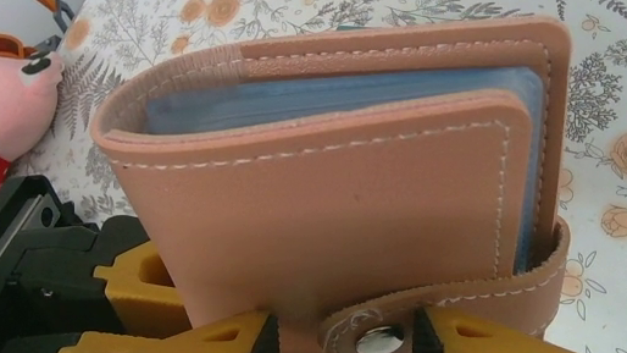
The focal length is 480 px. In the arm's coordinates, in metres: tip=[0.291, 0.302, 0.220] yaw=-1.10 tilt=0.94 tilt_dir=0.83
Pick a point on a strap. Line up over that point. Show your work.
Strap: pixel (465, 303)
Spot straight below the gripper: (347, 333)
Gap right in the image ≈ 0.023 m
Gap up in the image ≈ 0.004 m
Image right, in the arm's axes = (cos(yaw), sin(yaw)) = (cos(-1.10), sin(-1.10)) = (0.454, -0.891)
Image up, in the arm's axes = (-sin(yaw), cos(yaw)) = (0.891, 0.454)
Move = gap right × image right + gap up × image up = 0.023 × (0.454, -0.891) + 0.004 × (0.891, 0.454) = (0.014, -0.019) m
New position = tip + move = (0.291, 0.302) + (0.014, -0.019) = (0.305, 0.283) m
Distance to move = √(0.014² + (-0.019)²) = 0.024 m
Lined up to begin with (within 0.02 m)? 0.024 ≥ 0.02, so no
